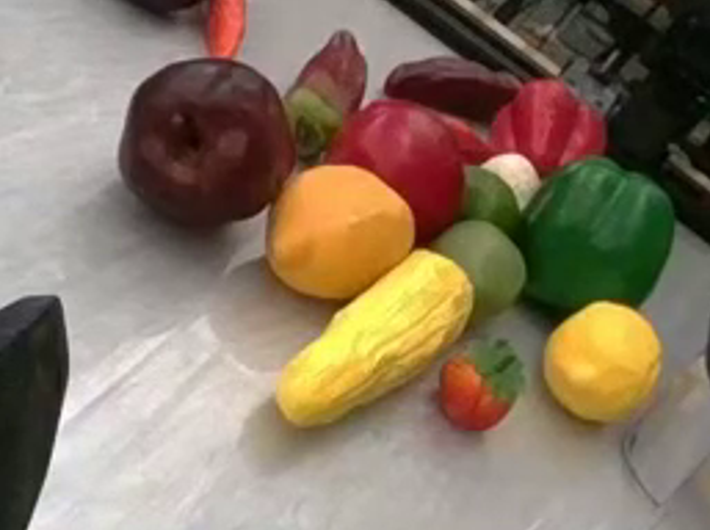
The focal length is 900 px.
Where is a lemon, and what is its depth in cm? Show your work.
Position in the image: (600, 360)
Edge pixels: (560, 405), (644, 321)
Apparent span = sqrt((644 - 560)**2 + (405 - 321)**2) = 119 px
Actual span ~ 5.5 cm
Depth = focal length * actual span / apparent span = 900 * 5.5 / 119 = 41.6 cm
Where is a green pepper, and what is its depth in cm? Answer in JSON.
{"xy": [595, 233], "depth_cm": 43.5}
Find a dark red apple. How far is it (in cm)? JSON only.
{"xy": [205, 139], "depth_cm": 33.7}
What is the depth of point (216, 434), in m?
0.29
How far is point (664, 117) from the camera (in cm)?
70.6
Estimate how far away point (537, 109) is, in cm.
56.9
